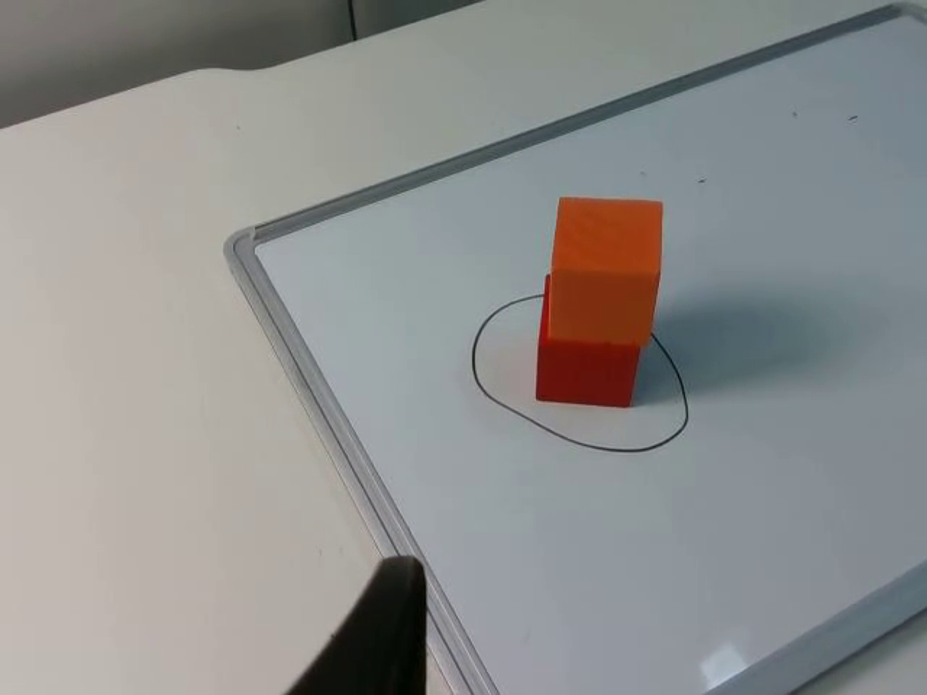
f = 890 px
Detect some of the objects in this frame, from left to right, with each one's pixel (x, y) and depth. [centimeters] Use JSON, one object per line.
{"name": "red cube", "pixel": [568, 371], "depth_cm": 45.6}
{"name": "orange cube", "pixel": [606, 270], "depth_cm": 40.2}
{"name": "whiteboard", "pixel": [781, 533], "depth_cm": 42.2}

